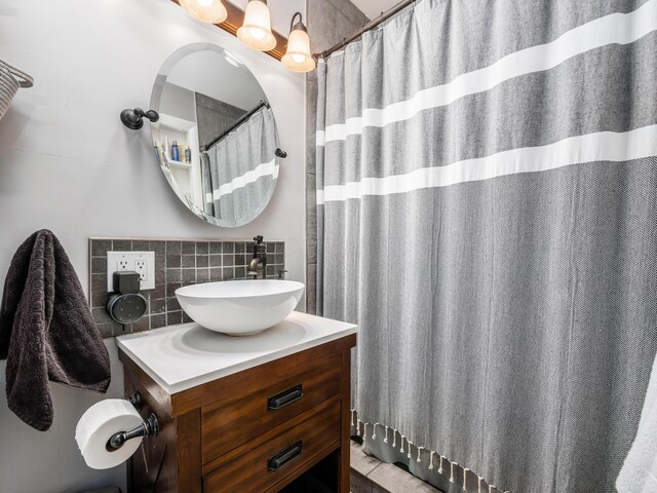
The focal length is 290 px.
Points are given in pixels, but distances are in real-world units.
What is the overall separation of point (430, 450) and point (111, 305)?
47.6 inches

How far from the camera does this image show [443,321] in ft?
3.53

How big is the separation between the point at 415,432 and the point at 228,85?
5.09 feet

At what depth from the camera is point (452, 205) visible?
1.04 metres

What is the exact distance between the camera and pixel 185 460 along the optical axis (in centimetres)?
61

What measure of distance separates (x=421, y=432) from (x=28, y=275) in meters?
1.31

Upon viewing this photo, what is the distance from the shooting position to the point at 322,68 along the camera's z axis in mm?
1468

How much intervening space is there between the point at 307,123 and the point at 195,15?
0.64 metres

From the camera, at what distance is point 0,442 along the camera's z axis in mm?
732

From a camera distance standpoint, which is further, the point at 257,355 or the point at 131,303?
the point at 131,303

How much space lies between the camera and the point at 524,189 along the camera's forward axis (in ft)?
2.93

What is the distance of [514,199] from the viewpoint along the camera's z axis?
905mm

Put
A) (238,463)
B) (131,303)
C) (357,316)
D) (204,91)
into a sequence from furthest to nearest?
(357,316) → (204,91) → (131,303) → (238,463)

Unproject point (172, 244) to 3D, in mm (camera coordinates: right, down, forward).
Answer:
(-540, -5, 1010)

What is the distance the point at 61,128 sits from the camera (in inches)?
32.0

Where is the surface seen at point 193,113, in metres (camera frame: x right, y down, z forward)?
(-0.50, -0.49, 1.07)

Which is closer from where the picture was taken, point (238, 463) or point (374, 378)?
point (238, 463)

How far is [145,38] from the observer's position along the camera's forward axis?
0.96 m

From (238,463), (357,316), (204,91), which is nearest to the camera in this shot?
(238,463)

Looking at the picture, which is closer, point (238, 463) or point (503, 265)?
point (238, 463)

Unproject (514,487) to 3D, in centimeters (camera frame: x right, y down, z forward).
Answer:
(59, 76, 91)

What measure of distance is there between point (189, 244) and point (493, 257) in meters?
1.05

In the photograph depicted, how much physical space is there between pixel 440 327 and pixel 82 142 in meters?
1.31
